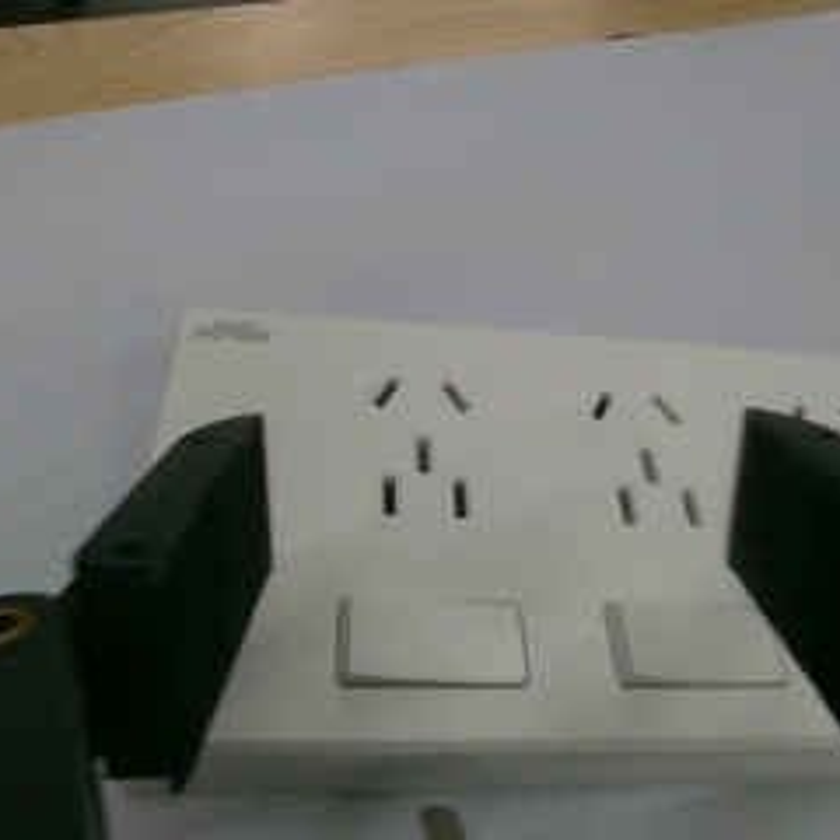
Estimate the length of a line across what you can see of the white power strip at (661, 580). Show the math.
Actual span ~ 8.7 cm
Edges: (661, 344), (661, 782)
Span in the image = 782 - 344 = 438 px
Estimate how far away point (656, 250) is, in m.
0.228
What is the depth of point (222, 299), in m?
0.189
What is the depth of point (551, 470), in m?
0.141
